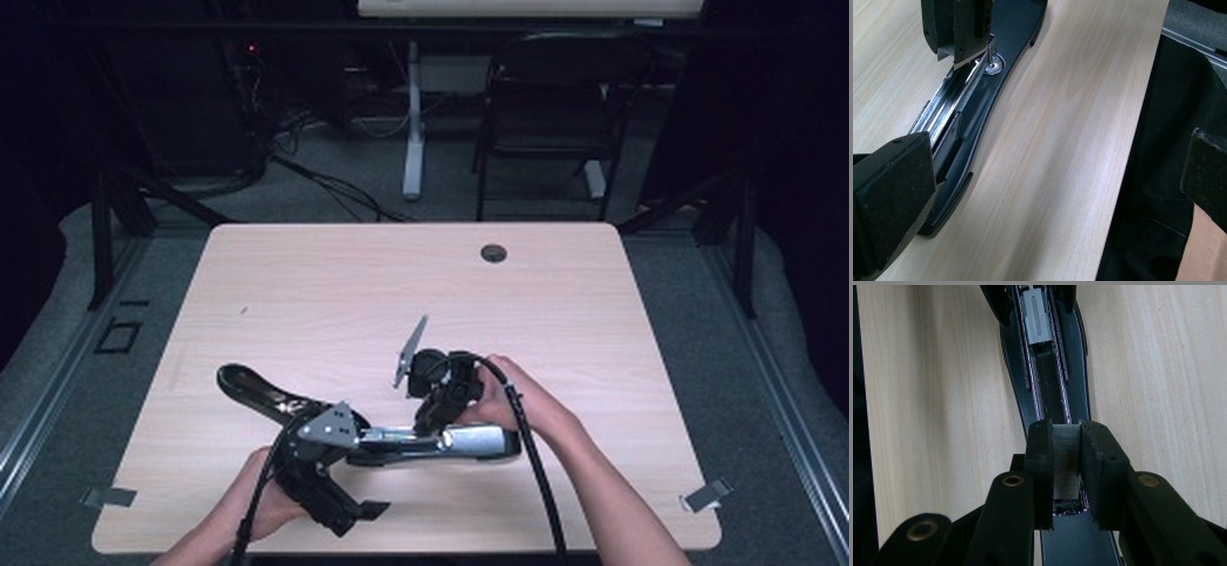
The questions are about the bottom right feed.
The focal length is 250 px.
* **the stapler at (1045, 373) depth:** 13.2cm.
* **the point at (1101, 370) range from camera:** 16.7cm.
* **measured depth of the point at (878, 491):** 18.2cm.
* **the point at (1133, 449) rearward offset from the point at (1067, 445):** 6.1cm.
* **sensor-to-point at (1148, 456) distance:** 16.0cm.
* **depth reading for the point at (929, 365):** 18.2cm.
